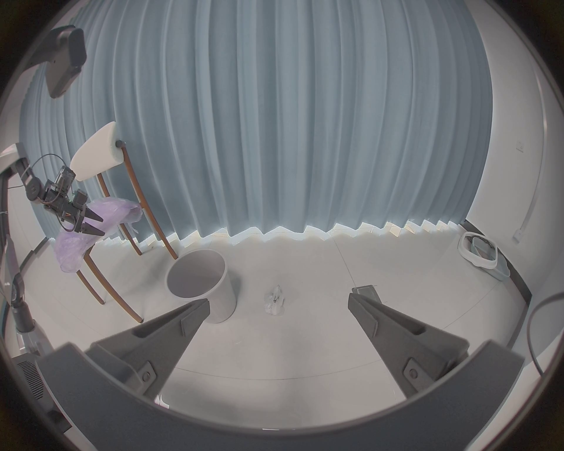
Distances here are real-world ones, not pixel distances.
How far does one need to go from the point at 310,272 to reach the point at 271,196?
45.5 cm

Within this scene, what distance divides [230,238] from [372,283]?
854 mm

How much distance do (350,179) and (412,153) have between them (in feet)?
1.322

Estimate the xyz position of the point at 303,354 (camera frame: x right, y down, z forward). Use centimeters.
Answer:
(7.8, 43.8, 42.7)

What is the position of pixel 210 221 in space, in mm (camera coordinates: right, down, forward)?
(-448, -35, 919)

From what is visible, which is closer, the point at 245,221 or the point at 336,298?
the point at 336,298

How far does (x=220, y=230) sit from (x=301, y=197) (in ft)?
1.950

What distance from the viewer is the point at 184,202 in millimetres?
849

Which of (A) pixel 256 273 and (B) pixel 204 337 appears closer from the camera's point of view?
(B) pixel 204 337

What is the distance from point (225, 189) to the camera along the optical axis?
765 millimetres

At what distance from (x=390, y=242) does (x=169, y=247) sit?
1.345 metres

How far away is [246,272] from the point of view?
0.738 metres

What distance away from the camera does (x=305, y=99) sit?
53.0 centimetres

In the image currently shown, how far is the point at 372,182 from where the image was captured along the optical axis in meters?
0.765

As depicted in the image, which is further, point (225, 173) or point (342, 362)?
point (225, 173)

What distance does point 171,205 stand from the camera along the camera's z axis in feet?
2.593

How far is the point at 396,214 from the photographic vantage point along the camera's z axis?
0.854 m

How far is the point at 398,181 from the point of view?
0.725m

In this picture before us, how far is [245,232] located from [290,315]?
0.622 meters

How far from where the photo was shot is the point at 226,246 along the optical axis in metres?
0.907

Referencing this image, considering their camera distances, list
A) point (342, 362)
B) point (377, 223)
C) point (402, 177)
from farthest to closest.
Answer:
point (377, 223) > point (402, 177) > point (342, 362)

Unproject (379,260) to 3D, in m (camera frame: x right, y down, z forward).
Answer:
(0.541, 0.183, 0.737)

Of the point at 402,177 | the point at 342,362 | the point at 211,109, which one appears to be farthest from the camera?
the point at 402,177
